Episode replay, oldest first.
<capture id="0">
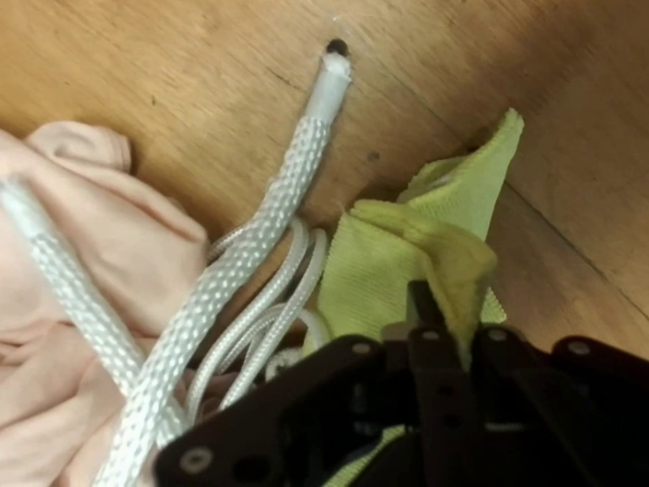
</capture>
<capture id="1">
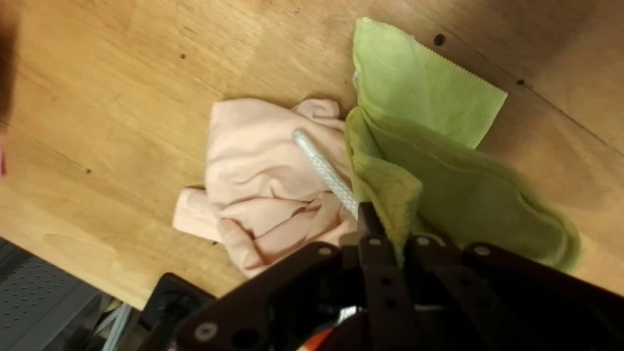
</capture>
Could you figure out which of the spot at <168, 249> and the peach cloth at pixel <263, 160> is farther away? The spot at <168, 249>
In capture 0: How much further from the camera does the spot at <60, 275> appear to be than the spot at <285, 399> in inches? 3.4 in
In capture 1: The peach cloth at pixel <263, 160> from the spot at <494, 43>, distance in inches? 8.5 in
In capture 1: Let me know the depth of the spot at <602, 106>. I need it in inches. 11.9 in
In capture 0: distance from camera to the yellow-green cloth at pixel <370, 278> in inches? 7.0 in
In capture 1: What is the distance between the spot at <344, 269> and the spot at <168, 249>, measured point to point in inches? 13.7 in
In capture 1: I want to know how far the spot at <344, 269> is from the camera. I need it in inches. 4.7 in
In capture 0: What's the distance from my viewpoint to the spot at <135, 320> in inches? 7.9 in
